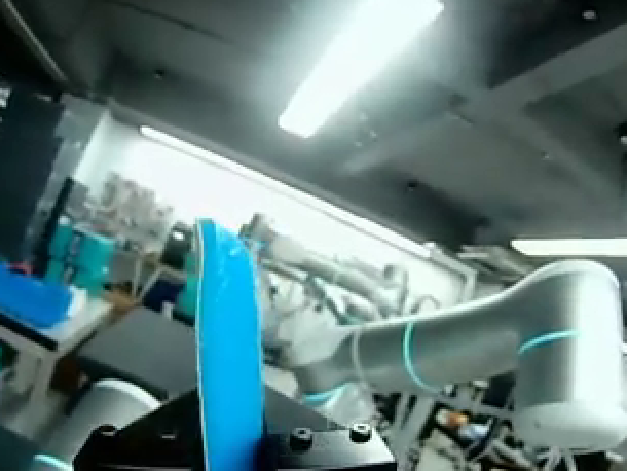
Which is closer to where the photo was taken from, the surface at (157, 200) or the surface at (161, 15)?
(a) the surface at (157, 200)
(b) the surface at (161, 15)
(b)
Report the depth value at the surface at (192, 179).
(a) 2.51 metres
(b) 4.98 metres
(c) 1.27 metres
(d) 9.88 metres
(b)
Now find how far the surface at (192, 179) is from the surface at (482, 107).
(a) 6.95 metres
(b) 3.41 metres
(b)
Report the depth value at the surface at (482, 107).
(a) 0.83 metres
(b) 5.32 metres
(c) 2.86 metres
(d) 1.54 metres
(c)
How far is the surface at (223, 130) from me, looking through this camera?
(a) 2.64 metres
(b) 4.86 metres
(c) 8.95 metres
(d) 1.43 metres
(b)
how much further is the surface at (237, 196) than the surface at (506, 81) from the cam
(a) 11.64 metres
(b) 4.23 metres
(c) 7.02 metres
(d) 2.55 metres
(d)
